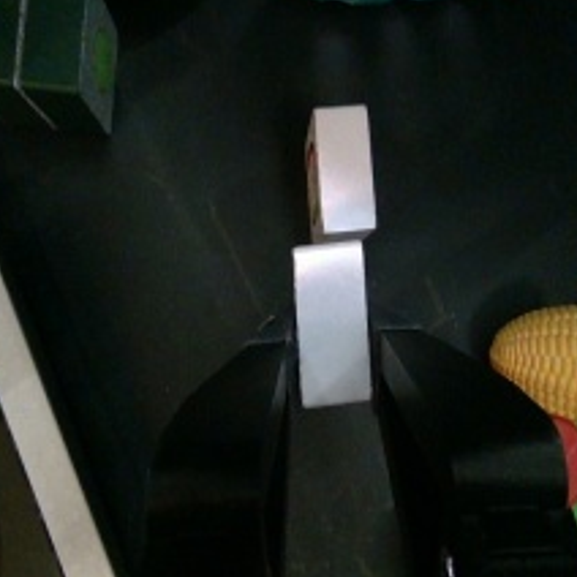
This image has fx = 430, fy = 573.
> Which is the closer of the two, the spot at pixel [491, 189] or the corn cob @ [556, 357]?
The corn cob @ [556, 357]
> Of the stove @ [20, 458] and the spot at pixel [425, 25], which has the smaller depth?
The stove @ [20, 458]
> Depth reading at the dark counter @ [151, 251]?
19.2cm
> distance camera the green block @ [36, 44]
15.7cm
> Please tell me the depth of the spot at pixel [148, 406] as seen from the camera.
18.7cm
